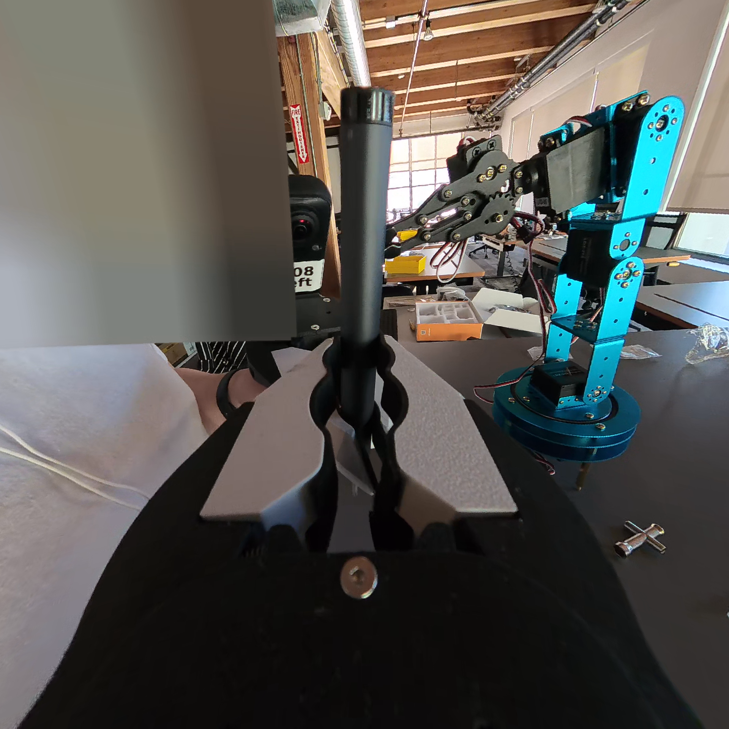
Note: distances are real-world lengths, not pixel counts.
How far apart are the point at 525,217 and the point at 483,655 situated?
0.28 m

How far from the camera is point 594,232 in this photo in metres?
0.23

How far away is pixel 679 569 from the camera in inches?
8.90

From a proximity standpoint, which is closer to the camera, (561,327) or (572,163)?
(572,163)

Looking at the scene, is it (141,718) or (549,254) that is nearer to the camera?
(141,718)

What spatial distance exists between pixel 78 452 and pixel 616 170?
14.60 inches

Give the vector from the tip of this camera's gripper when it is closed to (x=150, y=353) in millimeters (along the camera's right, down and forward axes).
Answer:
(-165, 4, 85)

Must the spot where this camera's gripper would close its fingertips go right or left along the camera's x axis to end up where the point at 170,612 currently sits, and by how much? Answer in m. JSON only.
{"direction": "left", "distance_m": 0.028}

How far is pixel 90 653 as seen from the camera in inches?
1.79

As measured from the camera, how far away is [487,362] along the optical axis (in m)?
0.52

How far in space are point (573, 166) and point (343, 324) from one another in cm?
20.3

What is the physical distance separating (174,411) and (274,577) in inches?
9.15

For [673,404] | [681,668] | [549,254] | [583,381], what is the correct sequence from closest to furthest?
[681,668], [583,381], [673,404], [549,254]

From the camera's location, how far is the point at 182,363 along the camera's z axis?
3094mm

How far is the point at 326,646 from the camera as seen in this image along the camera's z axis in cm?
4.3

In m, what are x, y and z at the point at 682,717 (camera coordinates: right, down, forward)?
(0.042, 0.046, 0.040)

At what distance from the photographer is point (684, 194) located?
140.99 inches

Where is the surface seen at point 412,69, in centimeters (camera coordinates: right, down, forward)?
(75.8, -469.2, 486.7)

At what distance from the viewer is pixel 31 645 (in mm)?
120

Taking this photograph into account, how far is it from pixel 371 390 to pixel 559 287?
0.24 metres

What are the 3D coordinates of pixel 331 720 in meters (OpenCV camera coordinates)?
(-0.004, 0.043, 0.037)

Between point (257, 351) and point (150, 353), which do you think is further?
point (150, 353)

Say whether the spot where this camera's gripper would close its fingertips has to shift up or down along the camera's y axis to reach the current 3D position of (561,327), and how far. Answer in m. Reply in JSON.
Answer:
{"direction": "up", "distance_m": 0.021}

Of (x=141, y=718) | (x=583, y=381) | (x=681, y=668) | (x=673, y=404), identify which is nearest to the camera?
(x=141, y=718)

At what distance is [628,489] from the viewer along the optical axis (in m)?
0.29

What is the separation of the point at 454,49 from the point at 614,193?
22.215 ft

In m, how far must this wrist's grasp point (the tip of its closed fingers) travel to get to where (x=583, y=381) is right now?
0.23
